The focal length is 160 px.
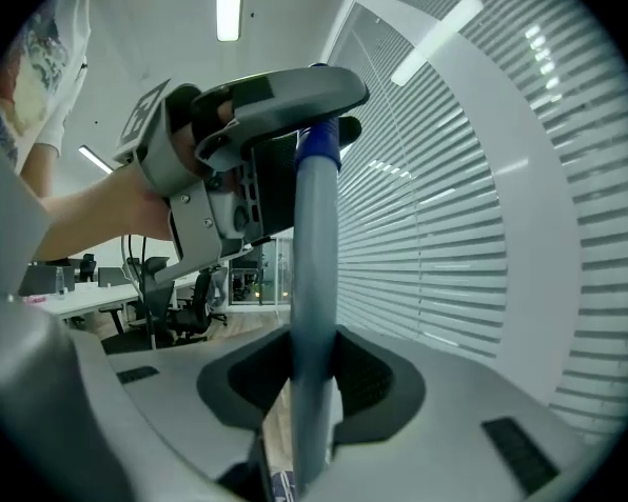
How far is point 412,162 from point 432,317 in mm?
320

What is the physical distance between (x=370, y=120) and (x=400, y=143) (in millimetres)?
197

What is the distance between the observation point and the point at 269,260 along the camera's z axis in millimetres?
4047

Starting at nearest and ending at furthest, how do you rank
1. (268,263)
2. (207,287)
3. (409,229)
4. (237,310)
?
(409,229) < (207,287) < (237,310) < (268,263)

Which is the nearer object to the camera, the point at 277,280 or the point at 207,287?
the point at 207,287

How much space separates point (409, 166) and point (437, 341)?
1.181ft

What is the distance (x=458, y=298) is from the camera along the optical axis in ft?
0.651

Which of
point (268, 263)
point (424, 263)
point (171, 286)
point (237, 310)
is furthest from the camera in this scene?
point (268, 263)

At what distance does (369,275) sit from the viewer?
445mm

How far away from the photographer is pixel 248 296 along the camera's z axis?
3859mm

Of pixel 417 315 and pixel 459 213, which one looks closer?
pixel 459 213

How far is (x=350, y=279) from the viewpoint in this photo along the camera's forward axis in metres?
0.549

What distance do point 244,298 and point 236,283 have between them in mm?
440

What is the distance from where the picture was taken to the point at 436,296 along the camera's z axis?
0.241 metres

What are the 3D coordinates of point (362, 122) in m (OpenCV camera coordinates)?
(0.172, -0.451, 0.454)

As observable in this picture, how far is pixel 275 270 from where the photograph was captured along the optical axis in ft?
13.075

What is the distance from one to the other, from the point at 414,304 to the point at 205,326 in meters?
2.047

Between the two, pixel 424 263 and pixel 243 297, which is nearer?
pixel 424 263

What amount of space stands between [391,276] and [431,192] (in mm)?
207

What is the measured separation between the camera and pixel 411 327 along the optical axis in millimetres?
287

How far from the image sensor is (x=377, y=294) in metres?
0.405

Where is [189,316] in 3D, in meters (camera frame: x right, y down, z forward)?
(-1.426, 0.752, 1.471)

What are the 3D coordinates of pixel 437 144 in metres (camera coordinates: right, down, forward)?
(0.236, -0.202, 0.222)
